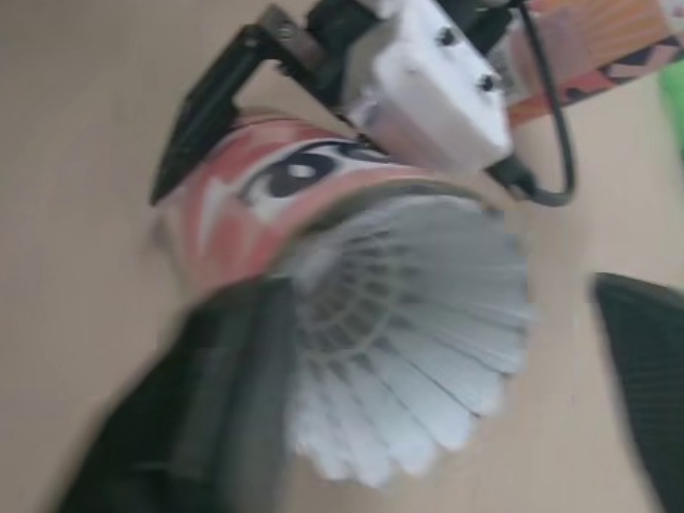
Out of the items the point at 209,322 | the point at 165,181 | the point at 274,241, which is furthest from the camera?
the point at 165,181

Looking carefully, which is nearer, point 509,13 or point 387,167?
point 387,167

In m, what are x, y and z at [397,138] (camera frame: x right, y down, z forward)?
(0.016, -0.033, 0.159)

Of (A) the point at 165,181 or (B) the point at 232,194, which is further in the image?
(A) the point at 165,181

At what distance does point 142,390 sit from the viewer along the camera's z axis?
0.068 meters

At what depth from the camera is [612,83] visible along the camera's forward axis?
0.278 metres

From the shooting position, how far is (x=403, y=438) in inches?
5.87

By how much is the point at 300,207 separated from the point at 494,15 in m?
0.140

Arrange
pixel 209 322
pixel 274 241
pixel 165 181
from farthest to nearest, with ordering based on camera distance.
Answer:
pixel 165 181, pixel 274 241, pixel 209 322

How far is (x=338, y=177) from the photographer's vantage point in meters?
0.129

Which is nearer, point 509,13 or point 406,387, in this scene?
point 406,387

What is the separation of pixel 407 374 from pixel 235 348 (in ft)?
0.308

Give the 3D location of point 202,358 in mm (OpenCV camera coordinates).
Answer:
(-16, 12, 69)

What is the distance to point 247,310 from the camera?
7.9cm

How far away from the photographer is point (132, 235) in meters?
0.221

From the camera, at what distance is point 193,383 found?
6.5cm

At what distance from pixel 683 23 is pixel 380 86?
0.589ft

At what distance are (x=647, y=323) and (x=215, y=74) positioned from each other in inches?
6.06

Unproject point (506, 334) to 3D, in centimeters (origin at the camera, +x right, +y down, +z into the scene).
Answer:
(4.4, 2.0, 14.8)

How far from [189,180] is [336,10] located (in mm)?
71

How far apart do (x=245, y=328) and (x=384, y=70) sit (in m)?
0.098

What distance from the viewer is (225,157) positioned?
163mm

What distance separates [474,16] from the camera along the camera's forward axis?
20.4 cm
